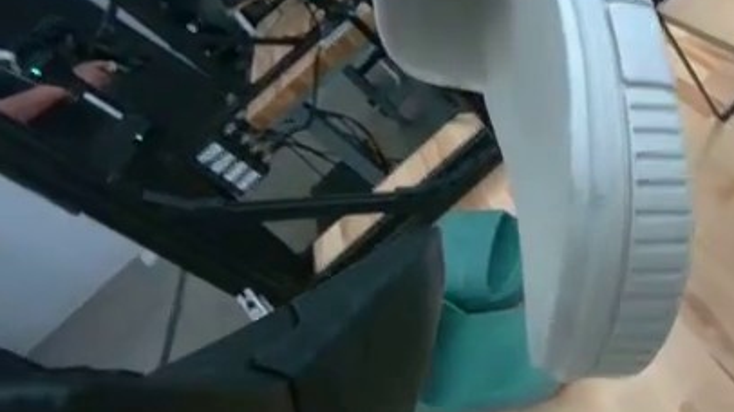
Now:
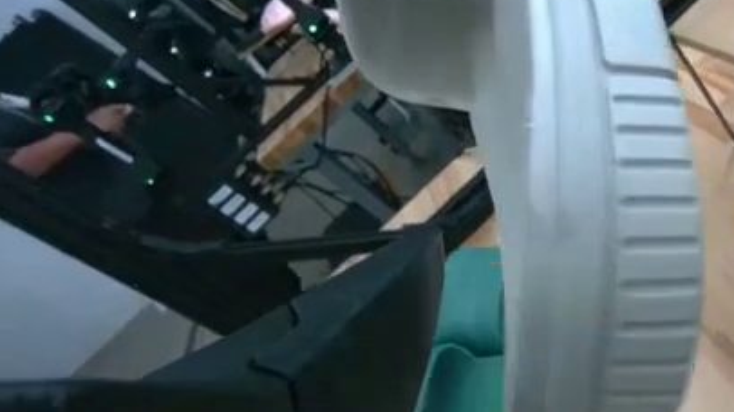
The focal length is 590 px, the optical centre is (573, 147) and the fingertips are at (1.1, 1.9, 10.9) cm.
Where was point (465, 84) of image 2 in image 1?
[479, 67]
